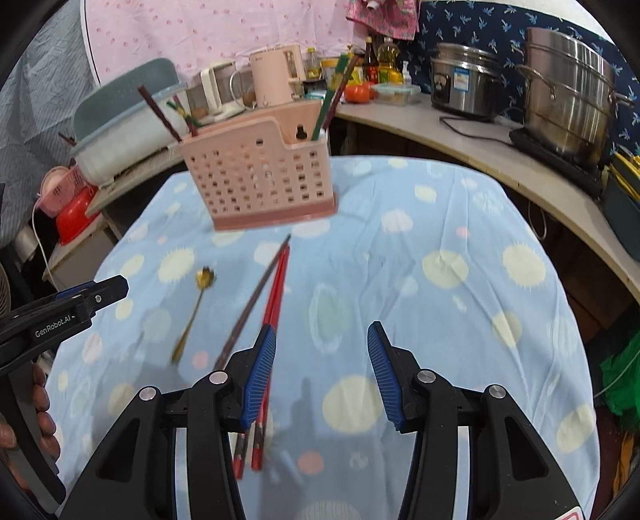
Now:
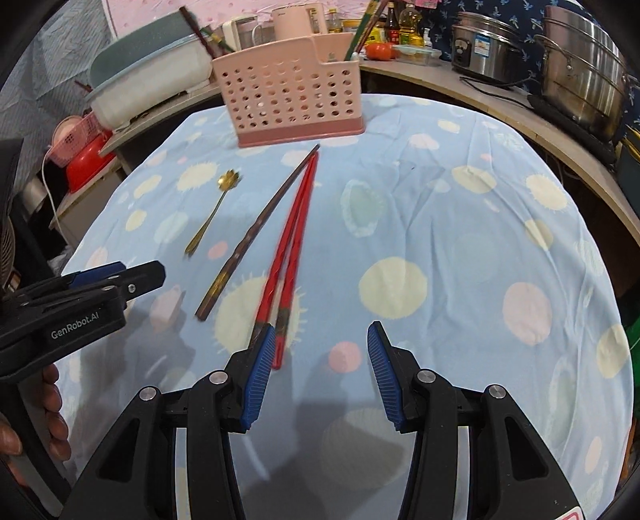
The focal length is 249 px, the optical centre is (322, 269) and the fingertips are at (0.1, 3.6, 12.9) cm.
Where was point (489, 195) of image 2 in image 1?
[458, 289]
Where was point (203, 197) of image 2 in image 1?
[183, 294]
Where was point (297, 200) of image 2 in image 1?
[268, 311]
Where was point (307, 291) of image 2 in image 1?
[278, 408]
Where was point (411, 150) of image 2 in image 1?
[382, 236]
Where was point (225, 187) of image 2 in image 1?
[202, 286]
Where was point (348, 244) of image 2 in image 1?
[314, 361]
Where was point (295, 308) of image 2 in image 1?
[269, 422]
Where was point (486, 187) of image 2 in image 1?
[457, 279]
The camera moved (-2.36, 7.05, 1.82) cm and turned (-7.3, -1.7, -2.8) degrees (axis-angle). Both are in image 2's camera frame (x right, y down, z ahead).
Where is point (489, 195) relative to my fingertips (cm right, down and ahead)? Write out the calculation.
Match in image 1: (458, 289)
Lens distortion: too large to triangulate
Depth: about 19.4 cm
Right of the camera: about 16.3 cm
Down from the camera: about -7.2 cm
From the fingertips = (right, down, depth) - fingertips = (16.3, -7.2, 19.4) - (0.1, 3.6, 12.9) = (16.2, -10.8, 6.5) cm
Would closing now pinch that exact spot? no
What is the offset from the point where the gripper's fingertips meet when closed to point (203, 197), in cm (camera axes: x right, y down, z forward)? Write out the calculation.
Match in image 1: (183, 294)
Lens distortion: too large to triangulate
Depth: about 25.3 cm
Right of the camera: about -13.6 cm
Down from the camera: about -8.2 cm
From the fingertips = (right, down, depth) - fingertips = (-13.6, -8.2, 25.3) - (0.1, 3.6, 12.9) = (-13.7, -11.8, 12.4) cm
Would closing now pinch that exact spot? no
